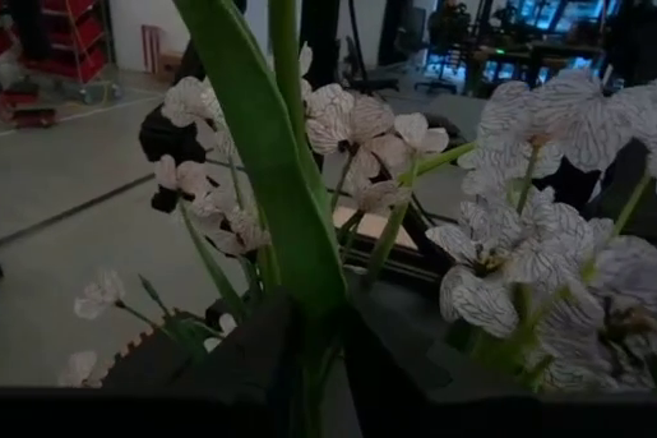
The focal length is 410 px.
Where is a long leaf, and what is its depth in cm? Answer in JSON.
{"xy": [244, 83], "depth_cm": 8.1}
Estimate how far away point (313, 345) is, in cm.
9.9
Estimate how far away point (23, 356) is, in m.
1.431
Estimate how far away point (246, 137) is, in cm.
8.5
